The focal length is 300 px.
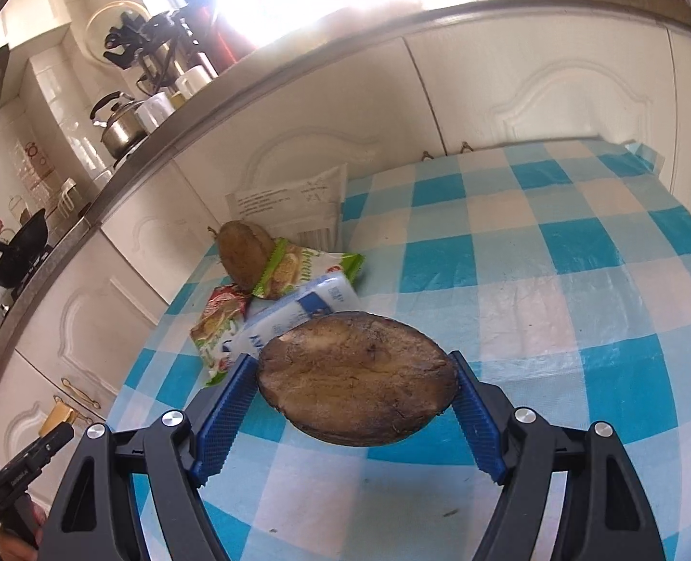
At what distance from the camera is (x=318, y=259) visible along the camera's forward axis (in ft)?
0.757

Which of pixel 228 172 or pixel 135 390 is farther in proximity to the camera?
pixel 228 172

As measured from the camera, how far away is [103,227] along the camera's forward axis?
1.939 feet

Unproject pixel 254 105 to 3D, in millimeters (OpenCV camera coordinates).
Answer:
(-122, -233, 334)

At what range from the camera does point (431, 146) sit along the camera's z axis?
338 mm

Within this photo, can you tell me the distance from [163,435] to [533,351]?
0.541ft

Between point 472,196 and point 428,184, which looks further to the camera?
point 428,184

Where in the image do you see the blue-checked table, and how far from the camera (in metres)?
(567, 298), 0.140 metres

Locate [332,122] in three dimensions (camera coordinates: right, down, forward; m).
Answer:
(-0.017, -0.200, 0.340)

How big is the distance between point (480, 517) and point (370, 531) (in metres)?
0.050

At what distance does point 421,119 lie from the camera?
1.031 ft

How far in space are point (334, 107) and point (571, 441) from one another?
38.1cm

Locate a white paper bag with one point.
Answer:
(293,207)

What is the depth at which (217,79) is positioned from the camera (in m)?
0.289

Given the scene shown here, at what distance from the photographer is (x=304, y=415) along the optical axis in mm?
99

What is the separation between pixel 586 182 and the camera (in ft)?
0.646

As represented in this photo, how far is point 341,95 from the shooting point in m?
0.310

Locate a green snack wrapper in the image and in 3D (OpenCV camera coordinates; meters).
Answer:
[298,267], at (-0.037, -0.010, 0.233)

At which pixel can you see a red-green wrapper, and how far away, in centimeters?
[219,323], 22.7 centimeters

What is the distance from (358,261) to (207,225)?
0.408 metres

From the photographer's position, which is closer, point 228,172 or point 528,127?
point 528,127
